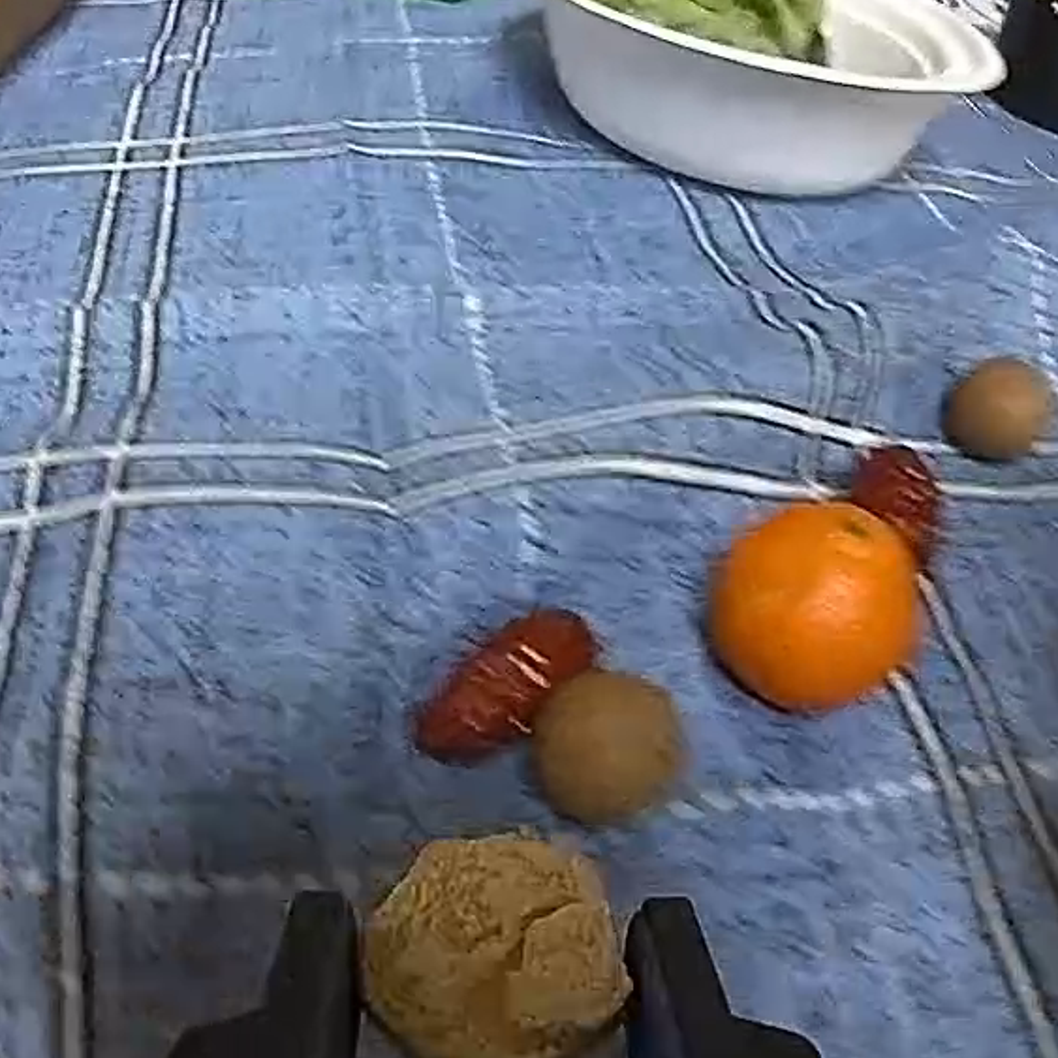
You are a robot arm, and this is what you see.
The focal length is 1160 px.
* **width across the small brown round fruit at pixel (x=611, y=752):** 22 mm.
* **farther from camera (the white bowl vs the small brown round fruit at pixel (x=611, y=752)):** The white bowl.
